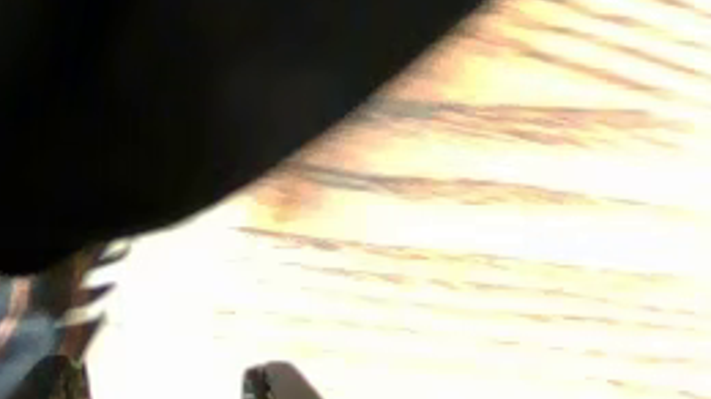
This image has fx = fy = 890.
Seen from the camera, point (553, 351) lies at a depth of 132 millimetres.
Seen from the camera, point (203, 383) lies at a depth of 130 millimetres.
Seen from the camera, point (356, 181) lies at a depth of 103 millimetres.
